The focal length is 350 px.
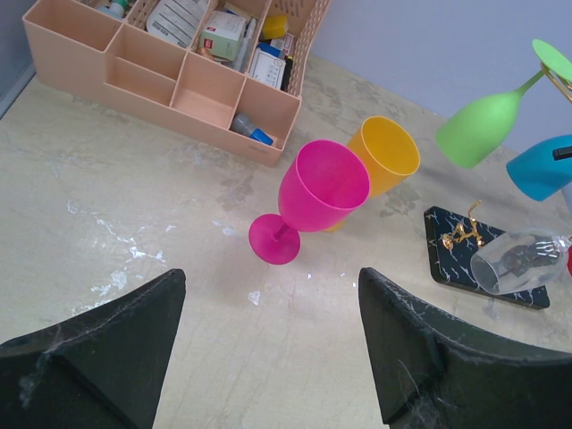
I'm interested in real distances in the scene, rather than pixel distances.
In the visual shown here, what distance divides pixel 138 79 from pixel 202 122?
0.098m

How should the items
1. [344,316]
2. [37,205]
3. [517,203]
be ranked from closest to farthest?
[37,205] < [344,316] < [517,203]

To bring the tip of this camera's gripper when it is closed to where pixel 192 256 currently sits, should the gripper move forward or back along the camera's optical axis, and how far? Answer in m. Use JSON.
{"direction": "forward", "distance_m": 0.273}

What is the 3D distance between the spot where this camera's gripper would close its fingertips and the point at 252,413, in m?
0.293

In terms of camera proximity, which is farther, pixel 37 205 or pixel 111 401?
pixel 37 205

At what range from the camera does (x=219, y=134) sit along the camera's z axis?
483mm

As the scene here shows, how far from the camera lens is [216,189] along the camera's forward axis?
0.477 metres

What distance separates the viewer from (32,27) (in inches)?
14.70

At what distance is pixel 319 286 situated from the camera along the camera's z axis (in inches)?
18.69

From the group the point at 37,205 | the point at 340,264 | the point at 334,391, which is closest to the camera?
the point at 37,205

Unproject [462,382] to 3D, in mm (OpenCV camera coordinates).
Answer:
(32, 30, 63)

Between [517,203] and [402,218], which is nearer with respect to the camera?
[402,218]

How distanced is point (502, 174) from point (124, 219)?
0.804 meters

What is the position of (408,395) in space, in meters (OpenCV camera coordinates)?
(0.031, 0.047, 0.091)

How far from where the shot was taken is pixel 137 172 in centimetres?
44.0

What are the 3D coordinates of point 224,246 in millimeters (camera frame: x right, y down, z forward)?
(-84, 37, 444)

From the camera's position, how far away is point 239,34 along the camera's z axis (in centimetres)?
53.5

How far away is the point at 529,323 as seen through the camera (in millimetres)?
614

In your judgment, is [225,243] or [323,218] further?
[225,243]

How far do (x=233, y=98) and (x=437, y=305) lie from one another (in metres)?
0.443

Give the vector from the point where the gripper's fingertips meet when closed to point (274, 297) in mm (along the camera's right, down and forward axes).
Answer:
(-12, 76, 294)

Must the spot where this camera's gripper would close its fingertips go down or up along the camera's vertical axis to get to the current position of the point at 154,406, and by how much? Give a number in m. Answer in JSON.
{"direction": "down", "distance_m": 0.038}

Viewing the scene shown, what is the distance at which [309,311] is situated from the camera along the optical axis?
0.452m

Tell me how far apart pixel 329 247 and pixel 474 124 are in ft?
0.878

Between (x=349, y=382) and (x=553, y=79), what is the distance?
437 millimetres

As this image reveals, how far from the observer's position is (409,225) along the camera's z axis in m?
0.600

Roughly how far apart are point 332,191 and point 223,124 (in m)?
0.204
